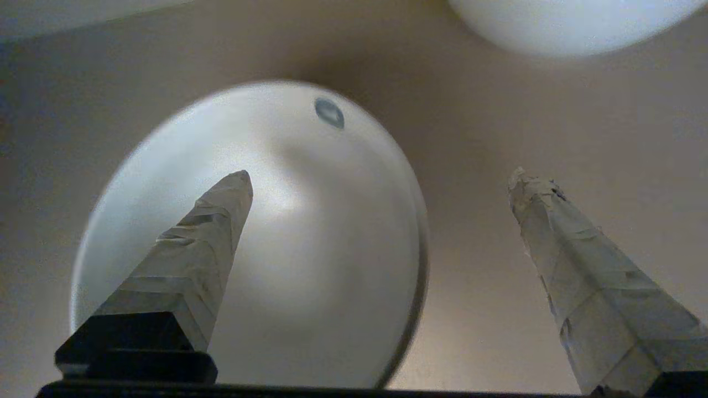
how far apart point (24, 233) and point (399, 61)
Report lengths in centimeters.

Close to 24.7 cm.

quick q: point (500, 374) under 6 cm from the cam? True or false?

false

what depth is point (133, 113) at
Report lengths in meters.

Depth: 0.228 m.

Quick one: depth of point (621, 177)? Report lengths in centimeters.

Approximately 14.2 cm.

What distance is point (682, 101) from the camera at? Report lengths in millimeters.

Depth: 146 mm.

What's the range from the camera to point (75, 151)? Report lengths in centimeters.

22.9 cm.

